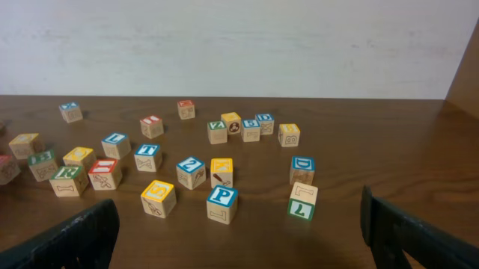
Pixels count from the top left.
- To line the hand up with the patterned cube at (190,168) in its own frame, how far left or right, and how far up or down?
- 65 mm left; 111 mm down
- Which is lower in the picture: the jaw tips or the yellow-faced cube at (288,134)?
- the jaw tips
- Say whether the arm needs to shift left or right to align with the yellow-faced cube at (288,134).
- right
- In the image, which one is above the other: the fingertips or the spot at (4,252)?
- the fingertips
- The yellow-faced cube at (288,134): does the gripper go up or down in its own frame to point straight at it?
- down
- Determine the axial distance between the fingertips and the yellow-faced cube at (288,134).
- around 315 mm
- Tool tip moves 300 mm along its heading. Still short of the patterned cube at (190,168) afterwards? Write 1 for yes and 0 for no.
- 0
